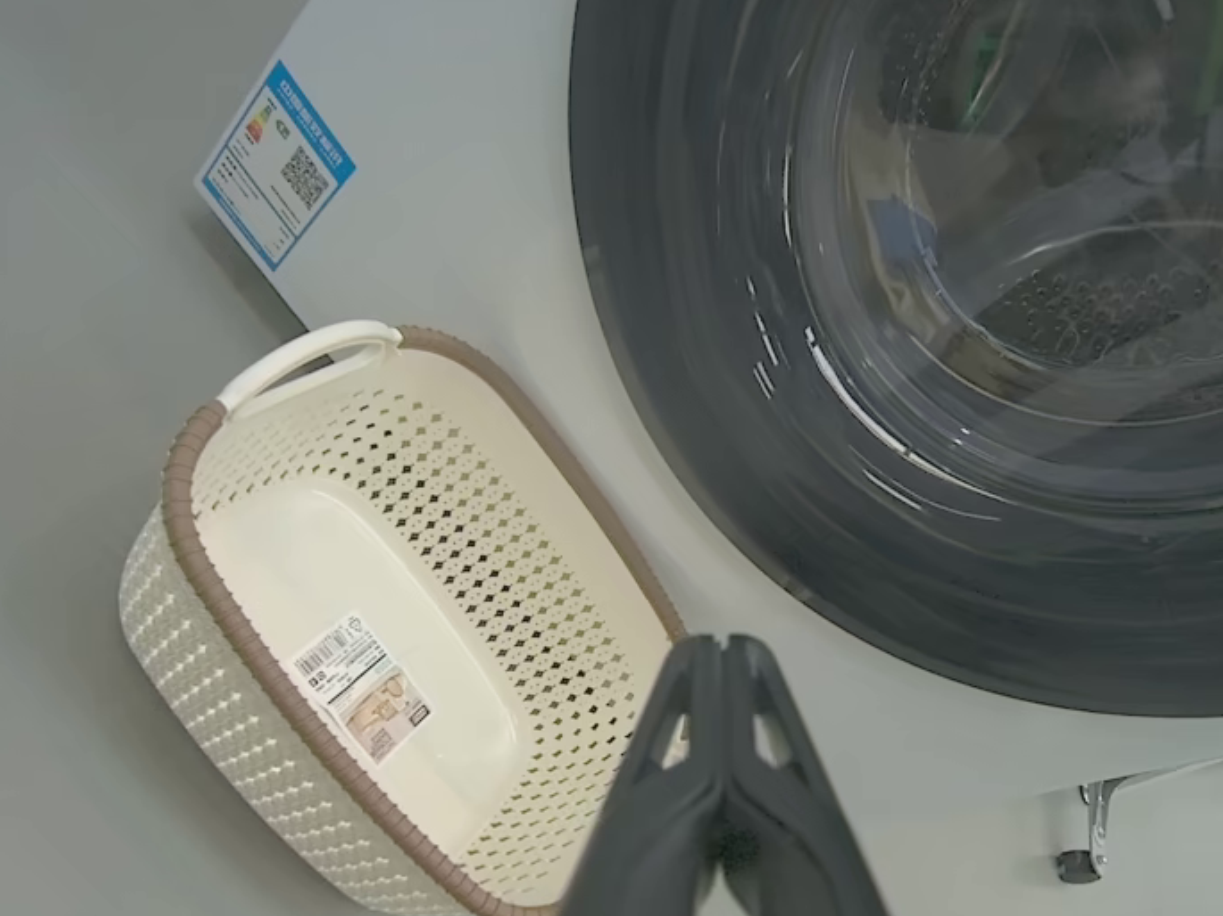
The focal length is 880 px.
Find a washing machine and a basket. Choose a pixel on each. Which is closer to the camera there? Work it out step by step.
Washing machine: pixel (1168, 304), depth: about 38.8 cm
Basket: pixel (399, 613), depth: about 55.6 cm
Compare the depths: 38.8 < 55.6
Closer to the camera: washing machine
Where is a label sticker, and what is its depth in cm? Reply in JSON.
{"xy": [279, 170], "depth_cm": 50.0}
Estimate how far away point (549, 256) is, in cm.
46.0
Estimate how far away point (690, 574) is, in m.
0.54
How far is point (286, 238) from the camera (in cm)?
52.4
